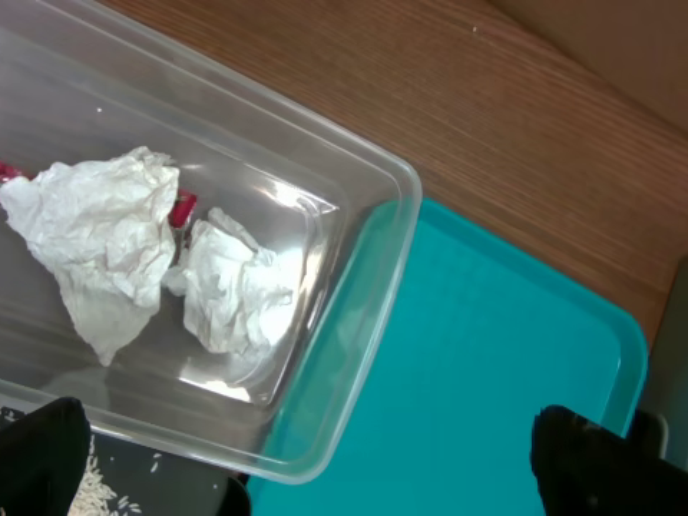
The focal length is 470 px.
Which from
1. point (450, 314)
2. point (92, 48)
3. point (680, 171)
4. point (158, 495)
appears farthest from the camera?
point (680, 171)

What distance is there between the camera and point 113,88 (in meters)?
0.30

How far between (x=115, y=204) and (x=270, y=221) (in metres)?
0.11

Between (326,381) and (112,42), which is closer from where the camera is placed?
(112,42)

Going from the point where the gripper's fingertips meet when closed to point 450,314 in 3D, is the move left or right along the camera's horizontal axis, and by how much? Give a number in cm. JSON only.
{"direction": "right", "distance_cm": 9.5}

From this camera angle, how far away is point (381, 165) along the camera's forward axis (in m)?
0.27

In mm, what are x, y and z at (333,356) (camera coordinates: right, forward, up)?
(-8, 324, -68)

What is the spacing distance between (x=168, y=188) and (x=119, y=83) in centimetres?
8.7

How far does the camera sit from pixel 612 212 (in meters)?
0.46

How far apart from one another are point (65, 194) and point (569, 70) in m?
0.44

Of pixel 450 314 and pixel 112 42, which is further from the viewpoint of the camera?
pixel 450 314

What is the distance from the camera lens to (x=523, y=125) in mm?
429

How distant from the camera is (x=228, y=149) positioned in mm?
330

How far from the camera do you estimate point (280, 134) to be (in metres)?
0.29

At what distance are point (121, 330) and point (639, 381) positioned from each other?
441 mm

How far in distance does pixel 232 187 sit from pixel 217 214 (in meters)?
0.04

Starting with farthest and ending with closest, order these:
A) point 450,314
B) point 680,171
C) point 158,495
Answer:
point 680,171 → point 450,314 → point 158,495

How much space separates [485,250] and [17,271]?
34.7cm

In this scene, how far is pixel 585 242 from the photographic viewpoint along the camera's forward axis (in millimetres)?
447

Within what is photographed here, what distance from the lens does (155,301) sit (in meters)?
0.28

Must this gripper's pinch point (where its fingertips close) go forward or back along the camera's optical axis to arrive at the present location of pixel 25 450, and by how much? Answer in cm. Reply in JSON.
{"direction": "back", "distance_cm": 2.4}

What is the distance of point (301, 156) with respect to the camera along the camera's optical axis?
328 millimetres

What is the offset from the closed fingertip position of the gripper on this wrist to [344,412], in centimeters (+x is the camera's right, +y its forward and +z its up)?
(0.8, 15.2, -4.8)

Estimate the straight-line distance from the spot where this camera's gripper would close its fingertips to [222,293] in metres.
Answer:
0.21

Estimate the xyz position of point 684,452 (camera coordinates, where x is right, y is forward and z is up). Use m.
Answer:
(0.280, 0.401, -0.161)

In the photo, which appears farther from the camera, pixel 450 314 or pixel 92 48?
pixel 450 314

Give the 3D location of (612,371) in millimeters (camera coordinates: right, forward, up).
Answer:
(249, 448, -106)
